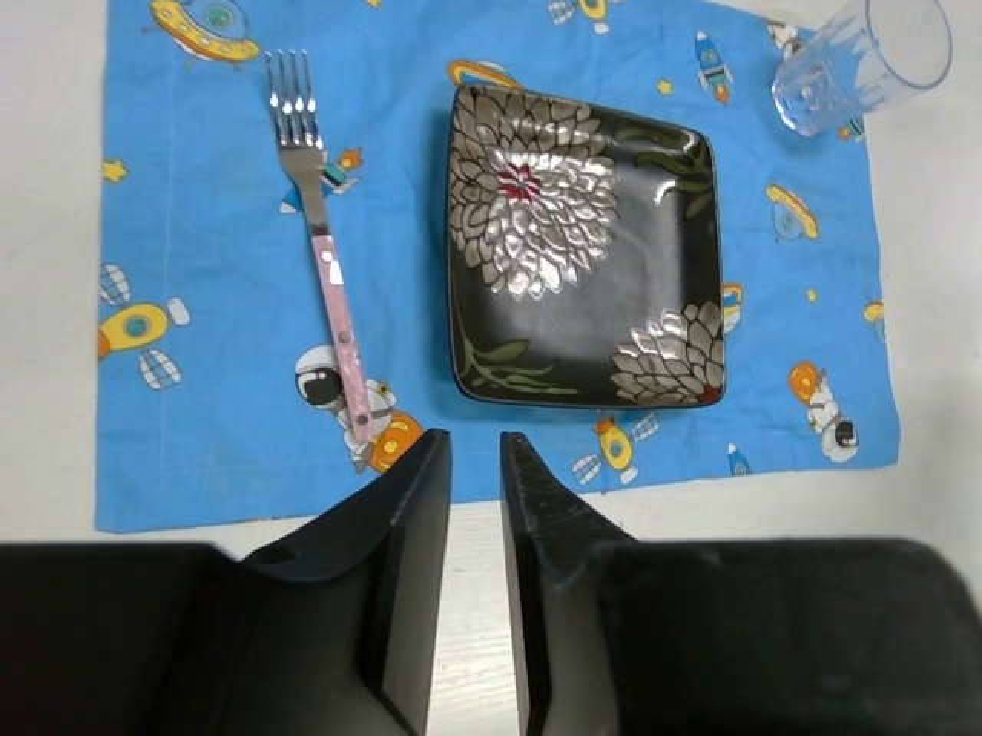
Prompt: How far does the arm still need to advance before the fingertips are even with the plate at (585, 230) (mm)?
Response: 238 mm or so.

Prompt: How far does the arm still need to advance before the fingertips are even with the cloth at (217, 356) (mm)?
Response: 123 mm or so.

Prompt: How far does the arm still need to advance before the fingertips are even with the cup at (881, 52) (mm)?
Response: 337 mm or so.

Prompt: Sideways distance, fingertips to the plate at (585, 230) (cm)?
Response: From here, 6.5 cm to the right.

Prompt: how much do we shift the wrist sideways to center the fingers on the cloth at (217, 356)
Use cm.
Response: Maybe 13.9 cm to the left.

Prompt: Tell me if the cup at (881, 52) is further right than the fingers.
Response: Yes

